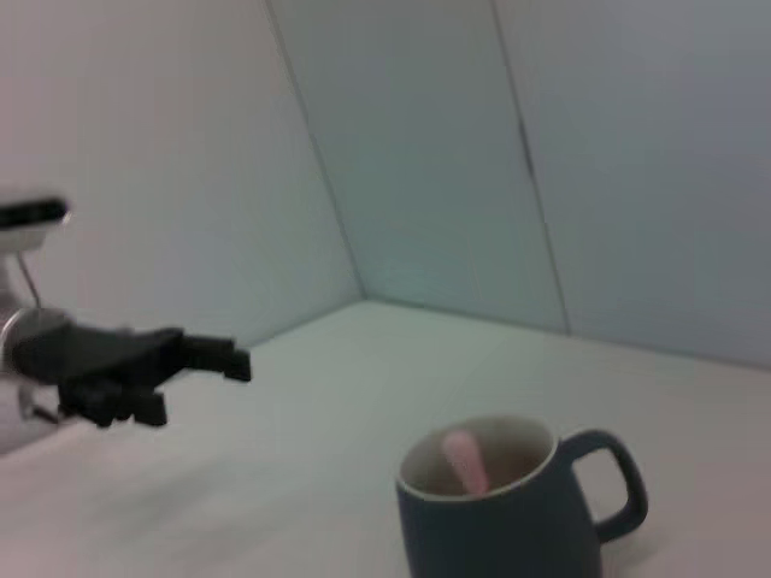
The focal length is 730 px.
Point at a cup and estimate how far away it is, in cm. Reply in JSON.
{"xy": [512, 507], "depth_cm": 31.1}
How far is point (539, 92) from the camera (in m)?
0.61
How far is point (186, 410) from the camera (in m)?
0.79
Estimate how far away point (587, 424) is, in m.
0.53
